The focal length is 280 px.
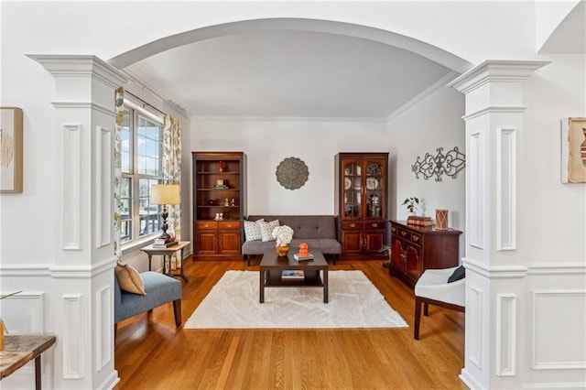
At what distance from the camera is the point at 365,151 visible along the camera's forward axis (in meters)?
6.04

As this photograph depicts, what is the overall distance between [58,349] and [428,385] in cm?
249

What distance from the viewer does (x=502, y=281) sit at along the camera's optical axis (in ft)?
6.07

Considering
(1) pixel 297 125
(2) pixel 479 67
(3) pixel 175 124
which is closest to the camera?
(2) pixel 479 67

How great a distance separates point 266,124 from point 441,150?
11.1ft

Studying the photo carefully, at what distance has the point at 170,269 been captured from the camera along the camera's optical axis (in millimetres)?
4441

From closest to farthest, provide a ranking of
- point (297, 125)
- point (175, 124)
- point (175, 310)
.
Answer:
point (175, 310), point (175, 124), point (297, 125)

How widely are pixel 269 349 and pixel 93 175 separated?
194 centimetres

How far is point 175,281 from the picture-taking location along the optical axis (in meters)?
2.94

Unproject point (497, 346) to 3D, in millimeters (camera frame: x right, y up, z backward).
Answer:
(1337, -990, -1855)

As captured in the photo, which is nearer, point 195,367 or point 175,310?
point 195,367

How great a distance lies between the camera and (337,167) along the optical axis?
5.73m

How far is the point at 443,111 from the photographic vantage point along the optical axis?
4.01 metres

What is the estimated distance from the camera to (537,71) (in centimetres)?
191

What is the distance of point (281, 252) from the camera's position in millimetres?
3766

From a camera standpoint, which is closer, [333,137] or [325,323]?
[325,323]

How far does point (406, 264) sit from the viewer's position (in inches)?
157

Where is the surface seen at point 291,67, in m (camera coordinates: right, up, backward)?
(-0.02, 1.55, -3.44)

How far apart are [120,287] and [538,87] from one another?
3598 mm

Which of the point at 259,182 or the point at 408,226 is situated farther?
the point at 259,182

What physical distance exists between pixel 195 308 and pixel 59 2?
117 inches

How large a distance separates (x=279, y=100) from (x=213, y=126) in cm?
183

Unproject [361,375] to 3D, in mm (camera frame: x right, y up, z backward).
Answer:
(510, -1351, -2121)
